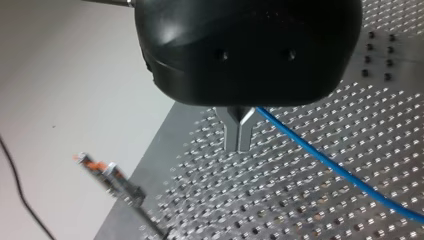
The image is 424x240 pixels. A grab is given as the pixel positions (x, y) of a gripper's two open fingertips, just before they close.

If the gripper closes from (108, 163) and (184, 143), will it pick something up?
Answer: No

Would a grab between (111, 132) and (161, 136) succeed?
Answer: No

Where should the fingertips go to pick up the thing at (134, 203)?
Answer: [[103, 203], [122, 162]]

